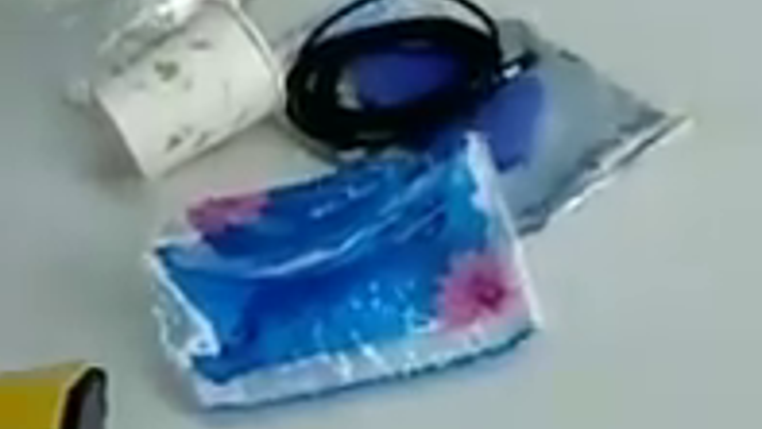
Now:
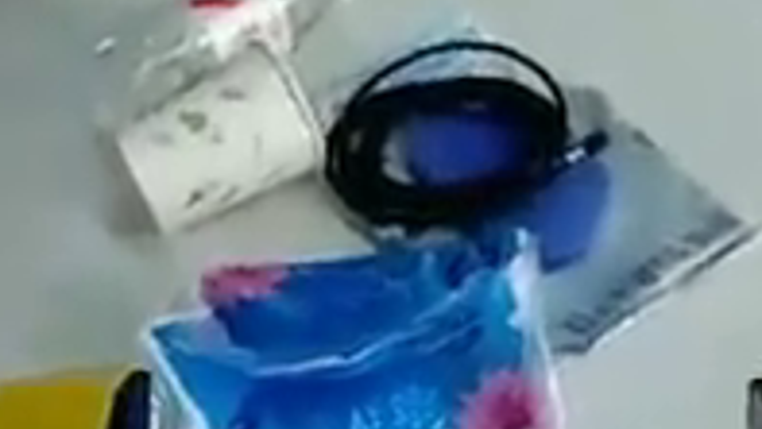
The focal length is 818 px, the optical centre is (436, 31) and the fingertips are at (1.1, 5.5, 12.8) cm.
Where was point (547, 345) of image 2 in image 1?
[510, 223]
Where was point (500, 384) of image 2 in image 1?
[470, 265]
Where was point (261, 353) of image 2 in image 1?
[254, 259]
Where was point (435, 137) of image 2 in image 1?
[381, 72]
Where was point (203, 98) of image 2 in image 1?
[174, 50]
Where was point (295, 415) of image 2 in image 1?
[290, 312]
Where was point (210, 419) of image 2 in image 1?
[215, 325]
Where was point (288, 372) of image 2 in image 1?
[280, 273]
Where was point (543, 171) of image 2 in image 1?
[484, 88]
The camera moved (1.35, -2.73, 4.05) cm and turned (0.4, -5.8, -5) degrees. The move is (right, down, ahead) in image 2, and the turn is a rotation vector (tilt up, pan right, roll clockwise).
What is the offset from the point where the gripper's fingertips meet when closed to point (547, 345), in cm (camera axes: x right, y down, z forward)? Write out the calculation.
In image 1: (510, 223)
Lens distortion: too large to triangulate
Depth by eye: about 28.1 cm
Right of the camera: about 4.0 cm
Down from the camera: about 11.5 cm
From the fingertips = (right, down, depth) - fingertips = (4.0, 11.5, 28.1) - (1.1, 5.5, 12.8) = (2.9, 6.0, 15.3) cm
Would closing now pinch that exact spot? no
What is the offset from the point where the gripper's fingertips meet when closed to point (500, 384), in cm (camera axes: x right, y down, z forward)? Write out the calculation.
In image 1: (470, 265)
Lens distortion: too large to triangulate
Depth by eye: about 25.8 cm
Right of the camera: about 2.2 cm
Down from the camera: about 12.0 cm
From the fingertips = (right, down, depth) - fingertips = (2.2, 12.0, 25.8) - (1.1, 5.5, 12.8) = (1.1, 6.5, 13.0) cm
Would closing now pinch that exact spot? no
